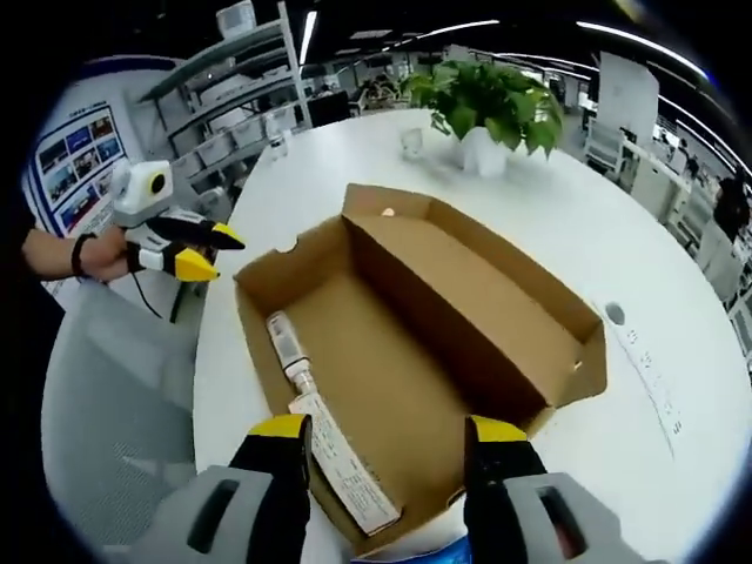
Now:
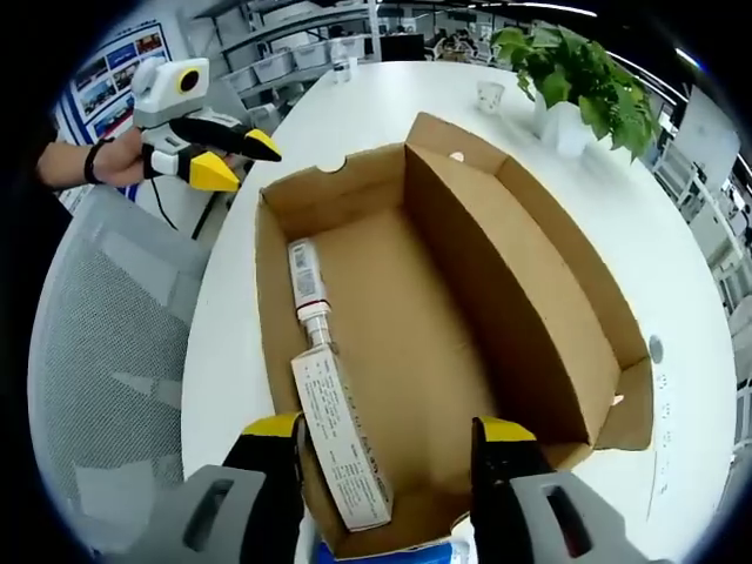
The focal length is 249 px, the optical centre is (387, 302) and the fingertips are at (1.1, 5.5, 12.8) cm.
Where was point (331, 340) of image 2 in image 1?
[316, 387]
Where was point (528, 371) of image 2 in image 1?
[484, 371]
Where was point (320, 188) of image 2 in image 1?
[281, 267]
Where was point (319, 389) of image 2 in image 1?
[314, 422]
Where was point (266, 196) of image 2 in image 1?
[239, 281]
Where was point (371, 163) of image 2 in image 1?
[318, 238]
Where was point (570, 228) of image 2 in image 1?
[498, 243]
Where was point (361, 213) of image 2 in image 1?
[319, 280]
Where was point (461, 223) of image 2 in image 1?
[398, 270]
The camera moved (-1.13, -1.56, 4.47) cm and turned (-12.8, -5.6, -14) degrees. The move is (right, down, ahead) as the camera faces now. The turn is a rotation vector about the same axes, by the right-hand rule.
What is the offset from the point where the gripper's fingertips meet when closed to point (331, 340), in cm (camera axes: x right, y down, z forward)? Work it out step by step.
Same point in image 1: (316, 387)
Lens distortion: too large to triangulate
Depth by eye ≈ 20.5 cm
Right of the camera = (x − centre x) × depth / focal length = (331 − 387) × 20.5 / 249 = -4.6 cm
Down from the camera = (y − centre y) × depth / focal length = (340 − 302) × 20.5 / 249 = 3.1 cm
From the fingertips = (right, down, depth) − fingertips = (-4.6, 3.1, 20.5) − (1.1, 5.5, 12.8) = (-5.7, -2.4, 7.7) cm
Between the fingers? no
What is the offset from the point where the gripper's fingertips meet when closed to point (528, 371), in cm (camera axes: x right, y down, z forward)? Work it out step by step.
Same point in image 1: (484, 371)
Lens distortion: too large to triangulate
Depth by eye ≈ 14.4 cm
Right of the camera ≈ 9.5 cm
Down from the camera ≈ 4.7 cm
From the fingertips = (right, down, depth) − fingertips = (9.5, 4.7, 14.4) − (1.1, 5.5, 12.8) = (8.4, -0.8, 1.6) cm
Between the fingers? no
